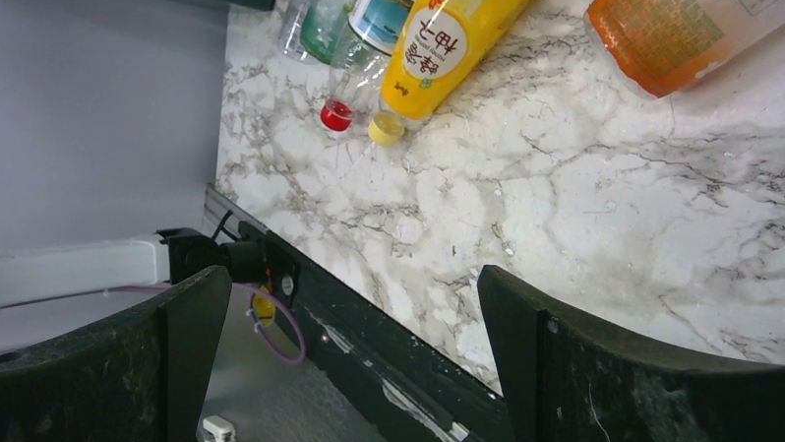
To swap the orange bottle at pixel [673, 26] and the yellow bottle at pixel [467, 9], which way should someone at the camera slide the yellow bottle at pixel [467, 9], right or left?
Right.

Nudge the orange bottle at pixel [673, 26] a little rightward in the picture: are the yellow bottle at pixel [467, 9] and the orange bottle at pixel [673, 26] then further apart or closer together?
Further apart.

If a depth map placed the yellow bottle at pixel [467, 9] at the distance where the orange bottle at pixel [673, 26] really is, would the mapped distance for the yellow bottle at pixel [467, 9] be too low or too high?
Too low.

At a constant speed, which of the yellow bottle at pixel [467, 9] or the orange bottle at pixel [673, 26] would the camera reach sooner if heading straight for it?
The orange bottle.

